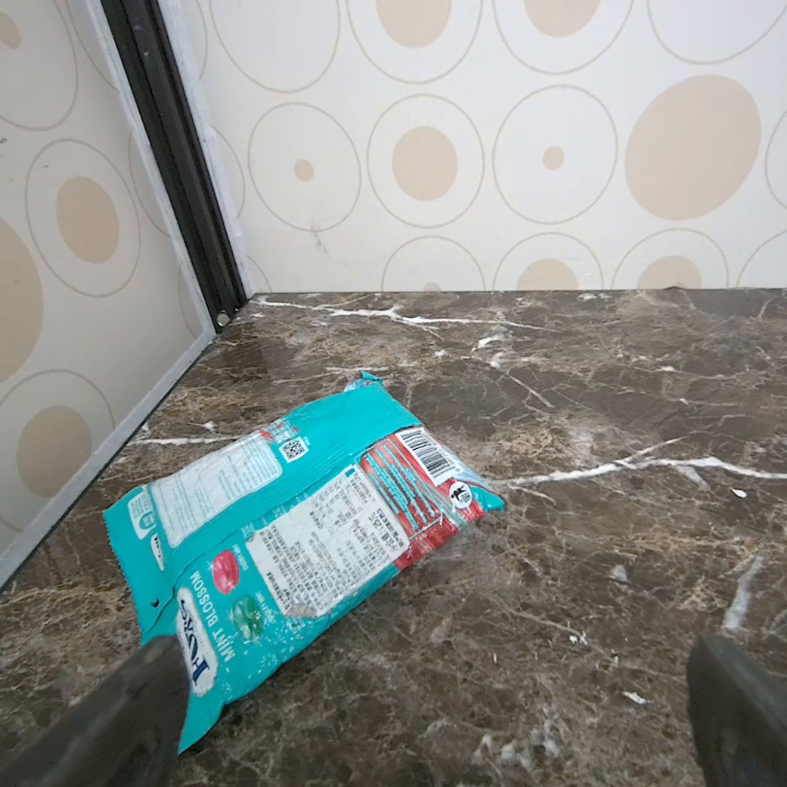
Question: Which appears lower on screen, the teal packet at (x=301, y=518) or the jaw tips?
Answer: the jaw tips

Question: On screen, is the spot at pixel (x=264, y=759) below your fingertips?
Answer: yes

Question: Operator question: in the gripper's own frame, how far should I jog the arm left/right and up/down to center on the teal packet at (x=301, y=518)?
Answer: left: 6.3 centimeters, then down: 7.3 centimeters

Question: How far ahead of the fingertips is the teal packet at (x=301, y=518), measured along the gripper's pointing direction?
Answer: approximately 11.8 centimeters

